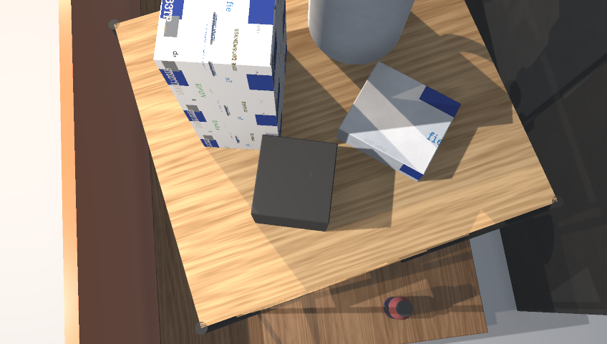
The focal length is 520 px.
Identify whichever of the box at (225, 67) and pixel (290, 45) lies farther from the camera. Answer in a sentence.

It's pixel (290, 45).

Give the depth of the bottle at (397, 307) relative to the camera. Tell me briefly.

About 97.2 centimetres from the camera.

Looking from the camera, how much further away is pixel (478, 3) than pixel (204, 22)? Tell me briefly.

Close to 142.0 centimetres.

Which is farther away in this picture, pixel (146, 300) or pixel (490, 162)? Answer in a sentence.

Pixel (146, 300) sits farther back.

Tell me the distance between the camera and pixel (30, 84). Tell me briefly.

Maybe 186.8 centimetres.

